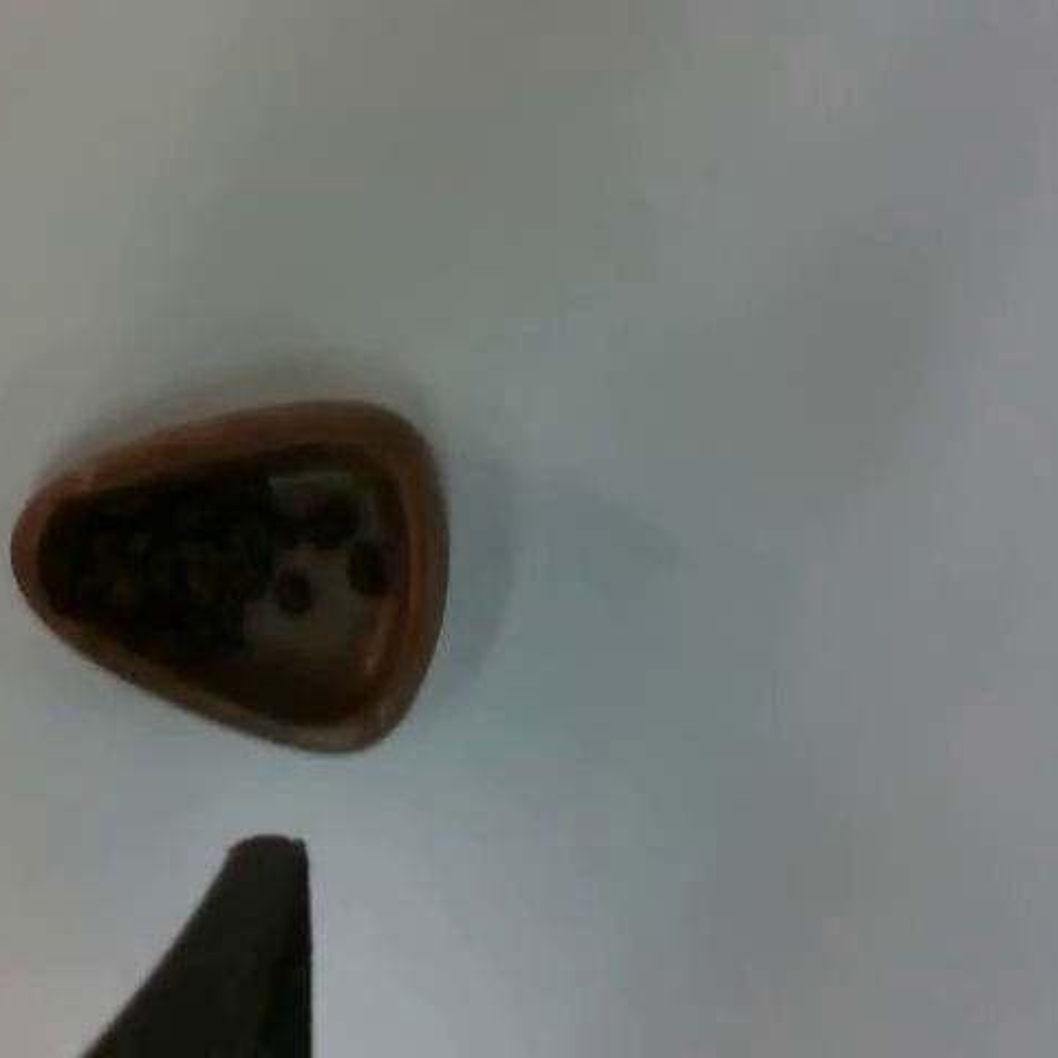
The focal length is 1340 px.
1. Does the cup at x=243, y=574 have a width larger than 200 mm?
No
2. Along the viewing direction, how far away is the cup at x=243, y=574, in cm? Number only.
30.8
